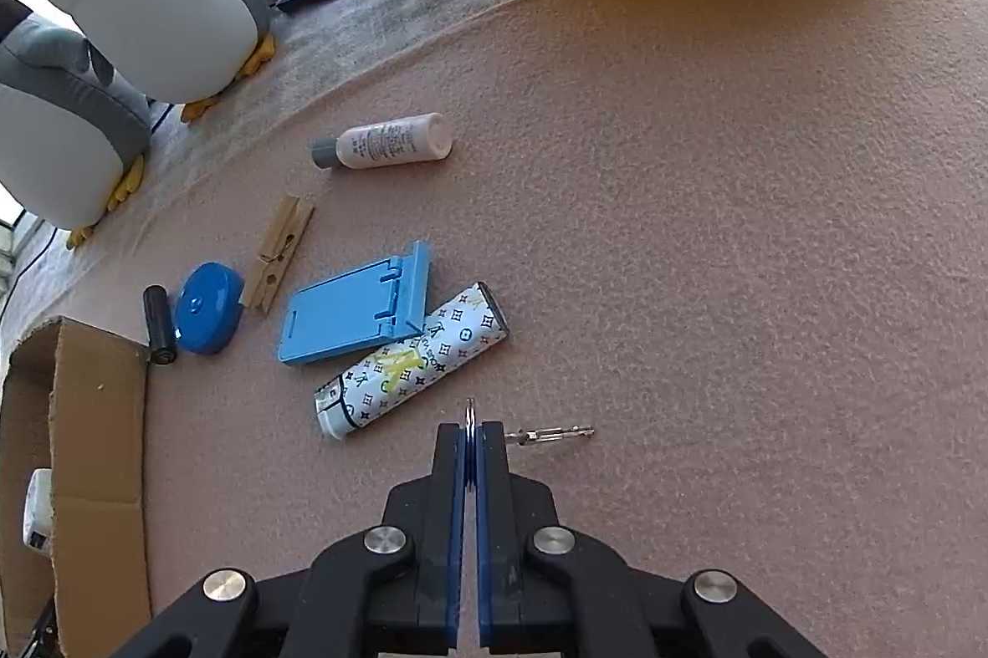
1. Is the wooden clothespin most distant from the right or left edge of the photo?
right
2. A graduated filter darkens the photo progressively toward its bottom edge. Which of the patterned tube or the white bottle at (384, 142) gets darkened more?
the patterned tube
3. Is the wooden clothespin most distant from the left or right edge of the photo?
right
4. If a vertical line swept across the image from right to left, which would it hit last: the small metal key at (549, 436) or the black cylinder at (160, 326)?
the black cylinder
